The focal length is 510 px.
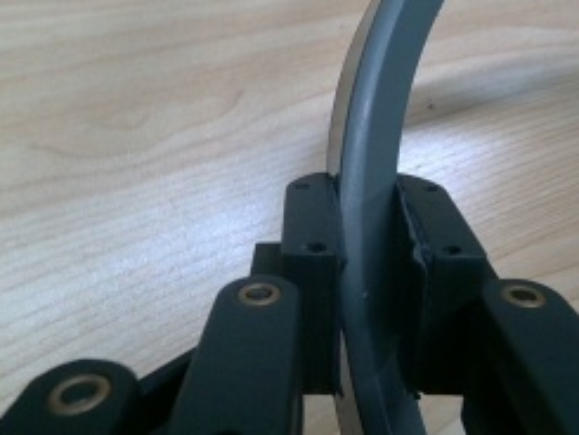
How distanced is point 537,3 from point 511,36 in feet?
0.085

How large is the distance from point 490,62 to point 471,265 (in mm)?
175

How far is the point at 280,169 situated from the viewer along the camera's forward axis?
195 millimetres

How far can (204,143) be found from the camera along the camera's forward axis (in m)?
0.194

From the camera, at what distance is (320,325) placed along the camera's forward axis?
8.2 cm

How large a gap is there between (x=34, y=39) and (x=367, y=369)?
0.179 meters

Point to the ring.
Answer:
[372, 157]

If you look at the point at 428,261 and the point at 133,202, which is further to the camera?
the point at 133,202

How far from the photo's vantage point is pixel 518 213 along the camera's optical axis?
0.662 ft

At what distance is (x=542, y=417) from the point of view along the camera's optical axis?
0.055 meters

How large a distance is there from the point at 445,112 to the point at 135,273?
0.137m

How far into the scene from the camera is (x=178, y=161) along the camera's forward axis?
0.625 feet

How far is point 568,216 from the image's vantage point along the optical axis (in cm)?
20.4

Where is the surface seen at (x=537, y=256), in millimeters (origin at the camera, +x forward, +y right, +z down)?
(197, 99, 16)

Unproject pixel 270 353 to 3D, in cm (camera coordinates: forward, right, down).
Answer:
(6.4, -0.2, 1.7)

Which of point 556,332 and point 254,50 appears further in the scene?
point 254,50

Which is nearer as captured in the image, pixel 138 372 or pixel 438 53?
pixel 138 372

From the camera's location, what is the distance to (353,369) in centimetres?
8.9
